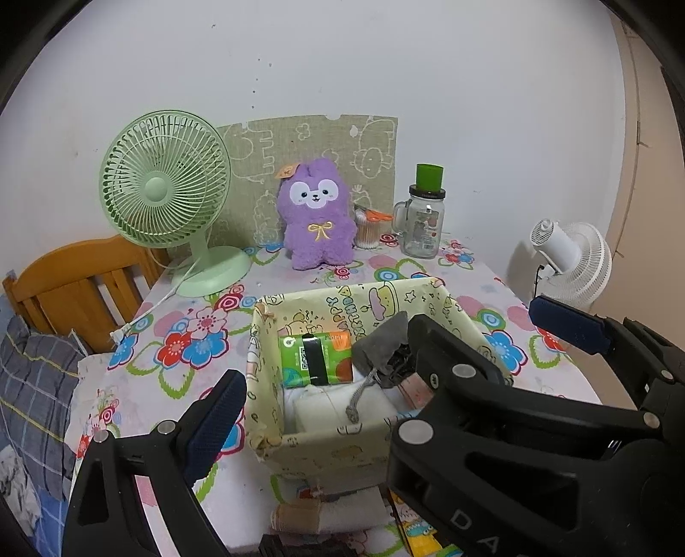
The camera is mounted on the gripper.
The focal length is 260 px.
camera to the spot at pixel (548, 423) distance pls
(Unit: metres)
That's 0.045m.
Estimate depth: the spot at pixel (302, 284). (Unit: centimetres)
The spot at pixel (302, 284) sits about 44.5cm away.
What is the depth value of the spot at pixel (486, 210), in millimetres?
The spot at pixel (486, 210) sits about 625mm away.
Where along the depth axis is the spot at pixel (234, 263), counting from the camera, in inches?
Estimated at 18.6in.
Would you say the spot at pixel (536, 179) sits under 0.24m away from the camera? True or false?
False
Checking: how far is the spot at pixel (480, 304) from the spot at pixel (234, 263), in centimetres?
~44.9cm
